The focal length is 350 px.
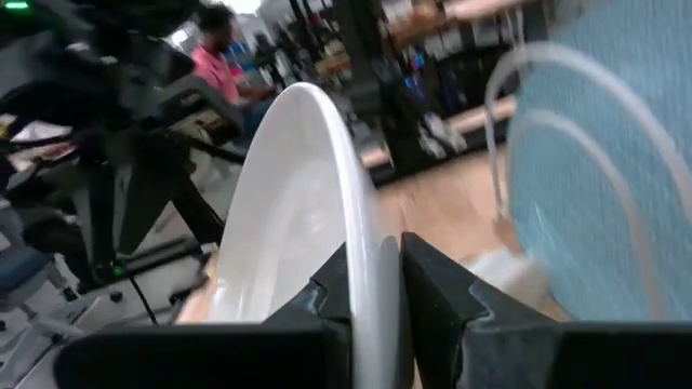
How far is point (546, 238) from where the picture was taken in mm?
281

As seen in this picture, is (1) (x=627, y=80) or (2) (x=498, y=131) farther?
(2) (x=498, y=131)

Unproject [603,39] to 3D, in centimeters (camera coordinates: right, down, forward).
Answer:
(15.4, -9.2, 20.6)

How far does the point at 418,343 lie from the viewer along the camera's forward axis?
0.275ft

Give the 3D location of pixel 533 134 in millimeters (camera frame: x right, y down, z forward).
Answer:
(150, -48, 278)

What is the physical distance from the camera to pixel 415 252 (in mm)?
89

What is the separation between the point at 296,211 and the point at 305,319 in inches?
5.17

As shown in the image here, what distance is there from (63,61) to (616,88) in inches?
13.19

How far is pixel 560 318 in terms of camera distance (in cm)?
26.2

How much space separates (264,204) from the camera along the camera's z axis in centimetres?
20.8

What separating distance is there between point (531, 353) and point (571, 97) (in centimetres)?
24.7

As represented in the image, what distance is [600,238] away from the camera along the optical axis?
227mm

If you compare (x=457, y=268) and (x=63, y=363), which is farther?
(x=457, y=268)

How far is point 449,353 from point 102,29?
35.2 centimetres

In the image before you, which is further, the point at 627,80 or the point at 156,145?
the point at 156,145

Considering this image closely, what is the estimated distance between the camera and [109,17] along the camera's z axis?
0.935 ft

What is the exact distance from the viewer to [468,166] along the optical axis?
0.531m

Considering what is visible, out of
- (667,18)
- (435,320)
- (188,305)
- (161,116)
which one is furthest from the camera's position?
(188,305)

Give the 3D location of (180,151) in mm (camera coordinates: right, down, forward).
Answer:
(-122, -33, 262)

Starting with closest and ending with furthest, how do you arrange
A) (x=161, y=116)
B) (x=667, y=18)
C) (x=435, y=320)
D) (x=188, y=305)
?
(x=435, y=320), (x=667, y=18), (x=161, y=116), (x=188, y=305)

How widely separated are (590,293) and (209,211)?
0.577 m

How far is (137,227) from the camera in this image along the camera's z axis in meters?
0.230

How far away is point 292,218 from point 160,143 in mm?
128
